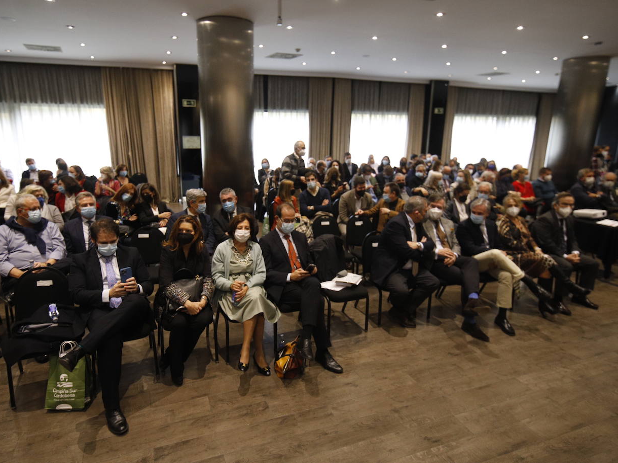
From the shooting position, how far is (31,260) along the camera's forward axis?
3.72 meters

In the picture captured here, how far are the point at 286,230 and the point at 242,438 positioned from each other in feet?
6.00

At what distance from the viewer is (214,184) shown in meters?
6.77

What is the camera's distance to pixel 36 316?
2.86 meters

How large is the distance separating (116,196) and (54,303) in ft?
7.86

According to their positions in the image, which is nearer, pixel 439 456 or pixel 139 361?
pixel 439 456

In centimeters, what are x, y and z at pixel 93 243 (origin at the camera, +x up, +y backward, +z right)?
(-10, -328, -179)

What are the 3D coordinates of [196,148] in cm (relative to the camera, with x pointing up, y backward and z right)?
(236, -1129, -317)

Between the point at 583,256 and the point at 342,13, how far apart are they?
195 inches

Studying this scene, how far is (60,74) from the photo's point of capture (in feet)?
35.0

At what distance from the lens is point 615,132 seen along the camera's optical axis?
627 inches

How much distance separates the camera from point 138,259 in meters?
3.35

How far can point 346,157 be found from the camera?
11.6m

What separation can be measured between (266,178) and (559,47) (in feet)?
22.8

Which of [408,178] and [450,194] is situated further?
[408,178]

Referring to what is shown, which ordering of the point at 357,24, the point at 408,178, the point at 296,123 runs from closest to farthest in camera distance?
the point at 357,24 < the point at 408,178 < the point at 296,123

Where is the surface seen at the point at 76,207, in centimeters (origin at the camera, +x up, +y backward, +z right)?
(28, -467, -275)

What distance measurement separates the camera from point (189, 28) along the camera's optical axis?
7326mm

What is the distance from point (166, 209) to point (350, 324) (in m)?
2.96

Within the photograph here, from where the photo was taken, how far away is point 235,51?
21.2ft

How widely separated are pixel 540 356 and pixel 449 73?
11.3m

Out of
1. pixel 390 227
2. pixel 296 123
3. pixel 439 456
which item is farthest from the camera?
pixel 296 123

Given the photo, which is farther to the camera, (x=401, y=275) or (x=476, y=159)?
(x=476, y=159)
